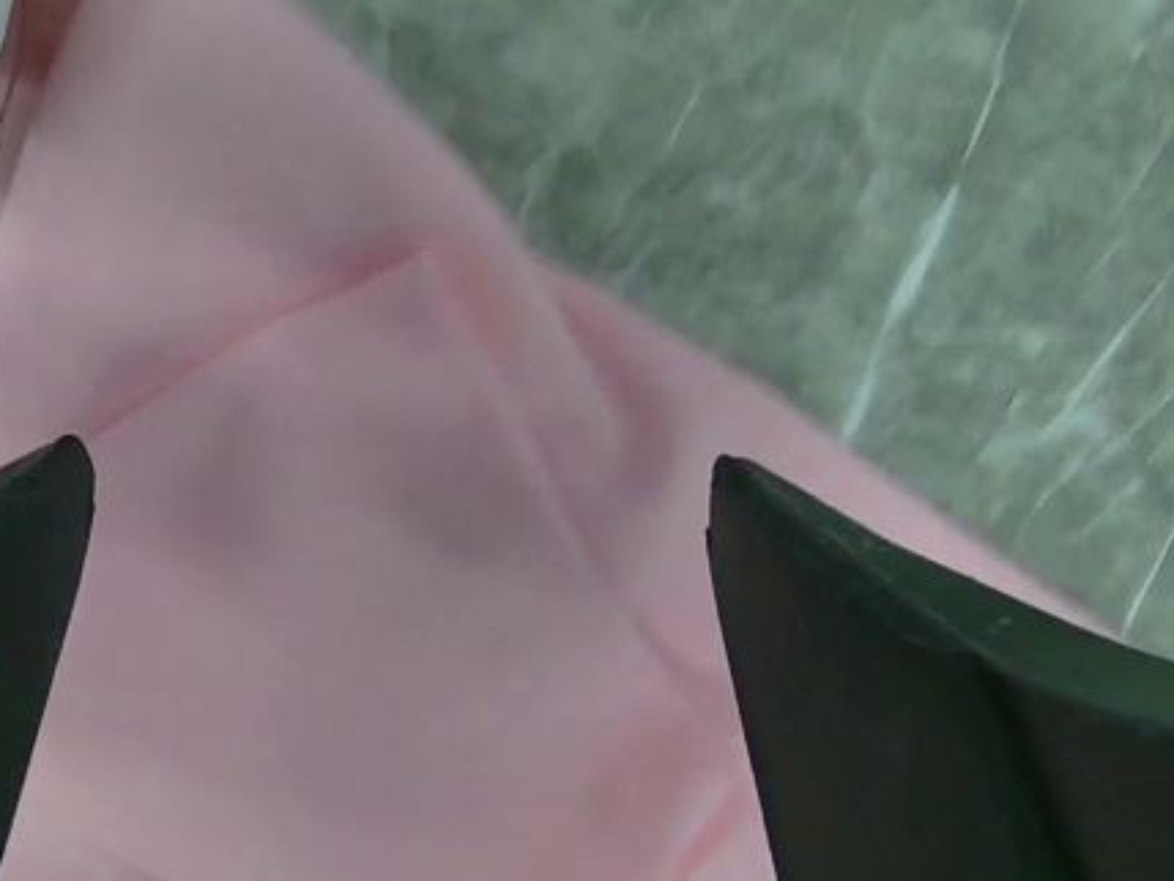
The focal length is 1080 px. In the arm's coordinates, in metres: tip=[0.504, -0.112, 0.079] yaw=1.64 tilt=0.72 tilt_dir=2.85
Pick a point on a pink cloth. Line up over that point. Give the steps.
Pink cloth: at (392, 731)
Going straight down, the gripper lands at: (318, 374)
Offset right in the image ≈ 0.014 m
Offset up in the image ≈ -0.080 m
Image right, in the arm's axes = (cos(yaw), sin(yaw)) = (cos(1.64), sin(1.64)) = (-0.069, 0.998)
Image up, in the arm's axes = (-sin(yaw), cos(yaw)) = (-0.998, -0.069)
Move = offset right * image right + offset up * image up = 0.014 * (-0.069, 0.998) + (-0.080) * (-0.998, -0.069) = (0.079, 0.019) m
New position = tip + move = (0.504, -0.112) + (0.079, 0.019) = (0.583, -0.093) m
Distance to move = sqrt(0.079^2 + 0.019^2) = 0.081 m
Lined up already (within 0.02 m)? 0.081 >= 0.02, so no
